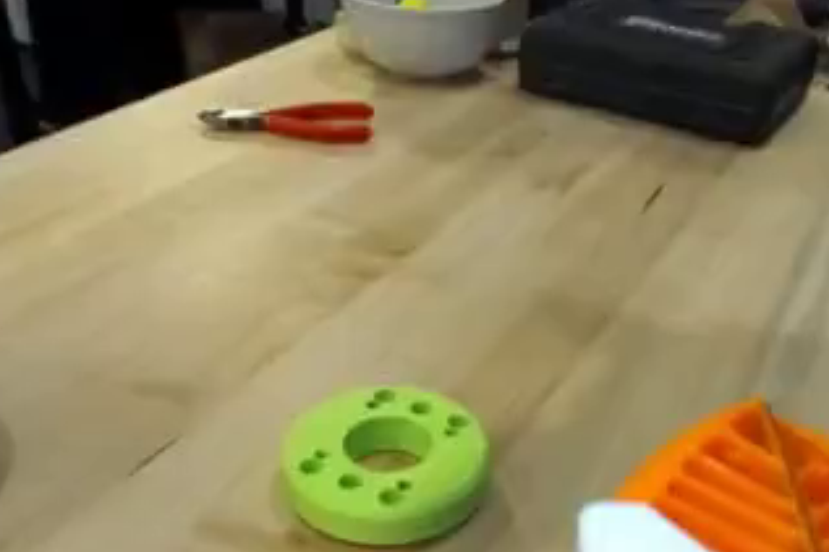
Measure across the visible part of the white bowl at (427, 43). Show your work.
True span ≈ 12.9 cm
Opposite edges: (349, 22), (498, 22)
Span in the image = 498 - 349 = 149 px
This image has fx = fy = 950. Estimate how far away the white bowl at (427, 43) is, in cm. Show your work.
Depth = focal length * true span / span in the image = 950 * 12.9 / 149 = 82.2 cm
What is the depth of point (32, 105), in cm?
258.0
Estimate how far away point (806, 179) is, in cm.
73.9
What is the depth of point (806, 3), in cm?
172.5
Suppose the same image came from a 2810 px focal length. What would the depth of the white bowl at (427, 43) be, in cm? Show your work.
Depth = focal length * true span / span in the image = 2810 * 12.9 / 149 = 243.3 cm
